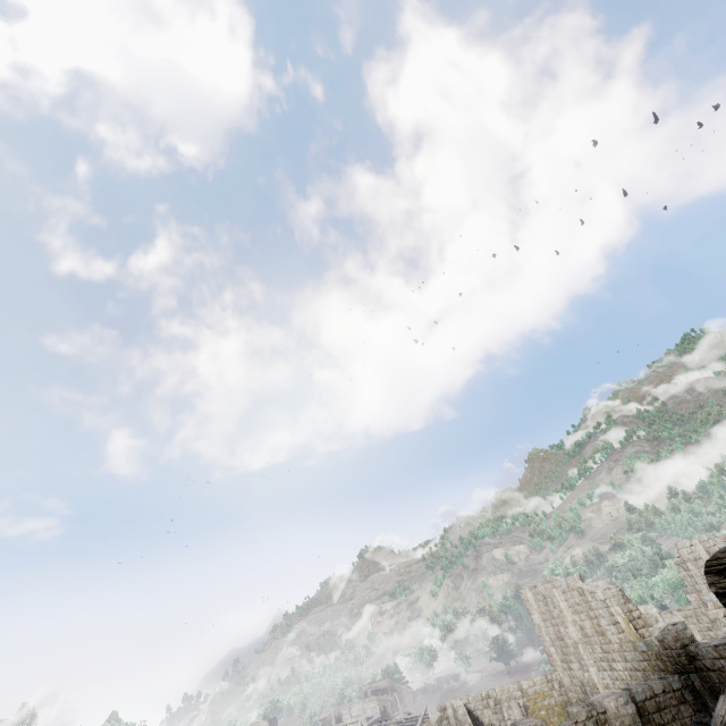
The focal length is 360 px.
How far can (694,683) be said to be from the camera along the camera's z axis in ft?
61.7

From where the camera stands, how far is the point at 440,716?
2770 centimetres

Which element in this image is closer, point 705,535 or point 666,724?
point 666,724

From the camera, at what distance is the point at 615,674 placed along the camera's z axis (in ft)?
80.1

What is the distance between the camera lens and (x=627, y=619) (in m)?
23.6

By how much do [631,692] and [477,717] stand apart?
14899mm

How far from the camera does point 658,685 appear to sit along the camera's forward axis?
61.1 feet

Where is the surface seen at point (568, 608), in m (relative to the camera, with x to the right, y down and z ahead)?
(16.07, 19.17, 28.33)

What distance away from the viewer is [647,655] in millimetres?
21828

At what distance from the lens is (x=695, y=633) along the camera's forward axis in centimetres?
2795

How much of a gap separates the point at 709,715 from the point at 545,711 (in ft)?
47.0

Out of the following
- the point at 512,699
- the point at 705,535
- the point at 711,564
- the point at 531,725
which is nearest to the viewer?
the point at 711,564

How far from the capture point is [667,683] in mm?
18750

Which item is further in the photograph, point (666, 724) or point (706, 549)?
point (706, 549)

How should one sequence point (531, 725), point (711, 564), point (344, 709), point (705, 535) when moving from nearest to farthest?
point (711, 564), point (531, 725), point (705, 535), point (344, 709)

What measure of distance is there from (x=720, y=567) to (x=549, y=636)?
39059 millimetres

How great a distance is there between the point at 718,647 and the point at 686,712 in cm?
375

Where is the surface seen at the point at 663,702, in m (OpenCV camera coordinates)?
(15.08, 17.08, 18.25)

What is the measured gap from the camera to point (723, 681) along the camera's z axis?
58.2 feet

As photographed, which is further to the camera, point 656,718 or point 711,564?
point 656,718

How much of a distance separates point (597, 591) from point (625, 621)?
2.04 m

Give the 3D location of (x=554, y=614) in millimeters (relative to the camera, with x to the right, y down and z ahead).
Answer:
(15896, 20895, 30188)

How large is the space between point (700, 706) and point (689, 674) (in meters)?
1.22
